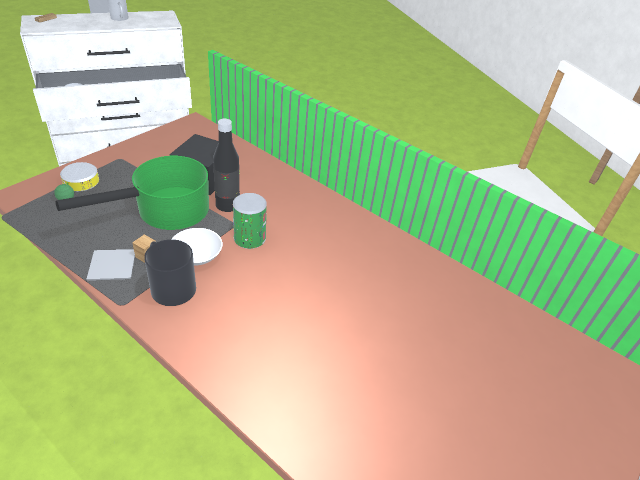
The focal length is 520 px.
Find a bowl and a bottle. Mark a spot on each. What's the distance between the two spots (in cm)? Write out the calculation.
Bowl: at (201, 244), depth ≈ 116.7 cm
Bottle: at (226, 168), depth ≈ 118.6 cm
Offset in the image plane ≈ 18.2 cm
Depth offset = 118.6 - 116.7 = 1.9 cm
Distance = sqrt(offset in the image plane^2 + depth offset^2) = sqrt(18.2^2 + 1.9^2) = 18.3 cm
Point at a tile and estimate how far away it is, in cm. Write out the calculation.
Position in the image: (111, 264)
Edge pixels: (90, 265), (133, 264)
Apparent size = sqrt((133 - 90)^2 + (265 - 264)^2) = 43 px
Real size ≈ 9.0 cm
Distance = focal length * real size / apparent size = 520 * 9.0 / 43 = 108.8 cm
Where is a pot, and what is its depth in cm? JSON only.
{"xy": [160, 183], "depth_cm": 129.3}
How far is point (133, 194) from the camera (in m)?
1.15
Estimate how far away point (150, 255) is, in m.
1.02
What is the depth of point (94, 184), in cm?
128.7
